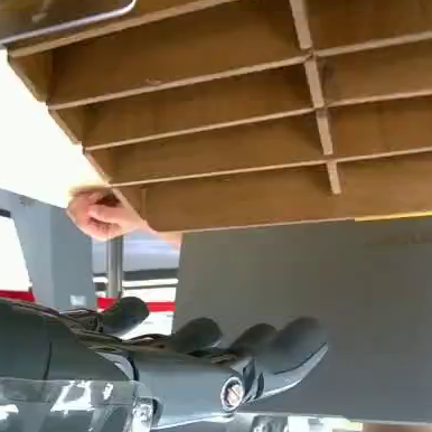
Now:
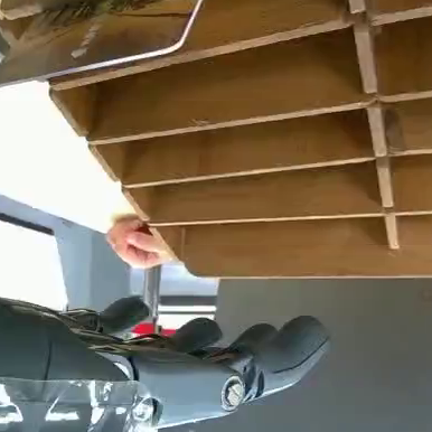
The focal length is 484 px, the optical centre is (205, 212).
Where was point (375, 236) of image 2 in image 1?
[319, 183]
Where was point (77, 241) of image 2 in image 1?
[36, 221]
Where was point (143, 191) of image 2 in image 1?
[104, 153]
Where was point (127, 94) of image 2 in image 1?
[82, 59]
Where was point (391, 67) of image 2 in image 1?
[323, 24]
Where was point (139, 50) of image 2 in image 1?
[94, 13]
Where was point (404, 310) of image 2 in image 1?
[353, 256]
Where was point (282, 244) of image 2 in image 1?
[237, 197]
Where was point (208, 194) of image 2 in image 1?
[165, 153]
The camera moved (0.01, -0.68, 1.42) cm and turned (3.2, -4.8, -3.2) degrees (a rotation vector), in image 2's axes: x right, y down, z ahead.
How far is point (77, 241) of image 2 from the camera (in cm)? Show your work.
In image 1: (36, 221)
Lens distortion: small
With the camera's turn undone = (36, 221) rotated by (-3.2, 4.8, 3.2) degrees = (79, 239)
Parallax in x = 79 - 77 = 2 px, too small to triangulate
Estimated depth ≈ 154.0 cm
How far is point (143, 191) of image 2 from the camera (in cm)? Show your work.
In image 1: (104, 153)
Lens distortion: small
With the camera's turn undone = (104, 153) rotated by (-3.2, 4.8, 3.2) degrees = (149, 177)
Parallax in y = 177 - 191 = -14 px
Pixels from centre = 177 - 212 = -35 px
Depth = (focal length * move down - pixels from centre * move ahead) / parallax = (484 * (-0.68) - (-35) * 1.42) / (-14) = (-329.12 - (-49.7)) / (-14) = -279.42 / (-14) = 20.0 cm
